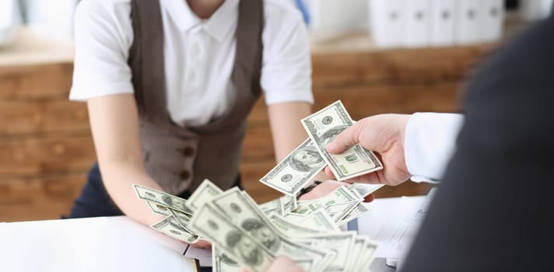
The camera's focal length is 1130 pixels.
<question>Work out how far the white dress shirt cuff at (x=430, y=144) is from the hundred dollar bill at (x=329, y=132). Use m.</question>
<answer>0.23 m.</answer>
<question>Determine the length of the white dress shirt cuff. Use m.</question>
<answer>0.10 m.</answer>
